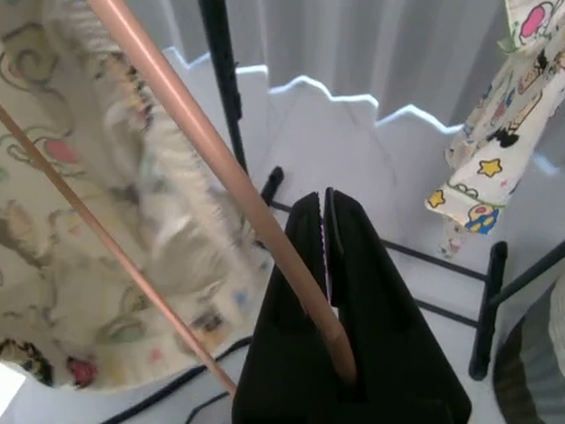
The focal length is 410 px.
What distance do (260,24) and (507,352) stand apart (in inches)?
49.24

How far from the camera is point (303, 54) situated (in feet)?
4.848

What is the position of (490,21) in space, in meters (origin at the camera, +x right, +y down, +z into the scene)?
(0.570, -0.522, 1.110)

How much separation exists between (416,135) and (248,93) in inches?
25.46

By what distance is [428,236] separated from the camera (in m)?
1.263

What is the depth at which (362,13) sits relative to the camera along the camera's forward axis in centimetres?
124.0

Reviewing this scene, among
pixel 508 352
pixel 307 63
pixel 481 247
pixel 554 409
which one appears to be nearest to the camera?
pixel 554 409

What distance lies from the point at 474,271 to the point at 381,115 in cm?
63.9

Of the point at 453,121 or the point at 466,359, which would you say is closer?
the point at 466,359

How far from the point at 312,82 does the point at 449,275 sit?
868 millimetres

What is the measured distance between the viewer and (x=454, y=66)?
49.97 inches

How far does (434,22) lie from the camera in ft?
3.865

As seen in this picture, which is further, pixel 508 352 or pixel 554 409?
pixel 508 352

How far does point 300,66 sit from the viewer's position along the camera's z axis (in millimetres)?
1534

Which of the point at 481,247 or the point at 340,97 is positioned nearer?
the point at 481,247

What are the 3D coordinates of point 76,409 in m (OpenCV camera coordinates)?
(-0.525, 0.504, 1.047)

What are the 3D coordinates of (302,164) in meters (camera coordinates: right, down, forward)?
(0.069, -0.161, 1.416)

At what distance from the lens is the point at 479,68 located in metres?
1.242

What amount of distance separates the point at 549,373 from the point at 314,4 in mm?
1163

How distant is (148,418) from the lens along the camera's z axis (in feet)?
3.370

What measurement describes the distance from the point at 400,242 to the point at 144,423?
0.861 meters

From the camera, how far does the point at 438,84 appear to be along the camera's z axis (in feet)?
4.452

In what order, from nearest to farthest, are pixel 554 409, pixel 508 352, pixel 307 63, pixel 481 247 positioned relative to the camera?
pixel 554 409, pixel 508 352, pixel 481 247, pixel 307 63
